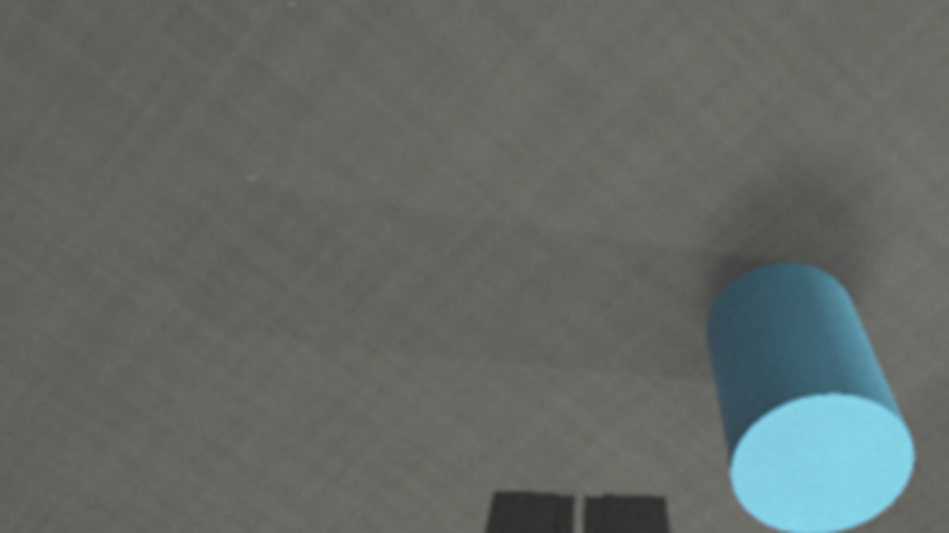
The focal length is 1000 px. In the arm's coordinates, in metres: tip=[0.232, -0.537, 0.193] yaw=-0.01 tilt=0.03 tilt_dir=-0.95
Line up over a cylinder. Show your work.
Cylinder: pixel (802, 402)
Where the gripper would land: (582, 114)
Error right in the picture: about 0.054 m
Error up in the picture: about -0.046 m
Picture right, in the arm's axes = (cos(yaw), sin(yaw)) = (cos(-0.01), sin(-0.01)) = (1.000, -0.010)
Picture up, in the arm's axes = (-sin(yaw), cos(yaw)) = (0.010, 1.000)
Move = error right * picture right + error up * picture up = 0.054 * (1.000, -0.010) + (-0.046) * (0.010, 1.000) = (0.054, -0.047) m
Goal = tip + move = (0.232, -0.537) + (0.054, -0.047) = (0.286, -0.584) m
Length of the move = sqrt(0.054^2 + (-0.047)^2) = 0.072 m
Lined up before the move (within 0.02 m)? 0.072 >= 0.02, so no
